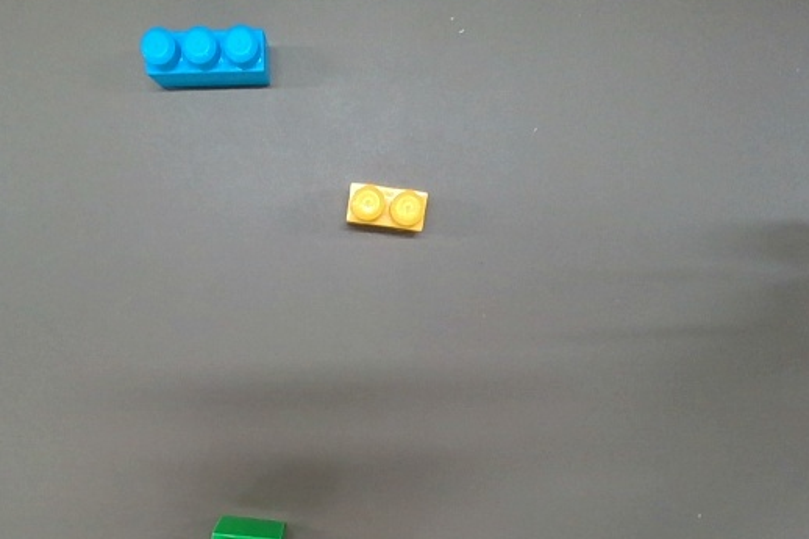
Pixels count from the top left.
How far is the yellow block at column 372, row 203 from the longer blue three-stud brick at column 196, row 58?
17.5 cm
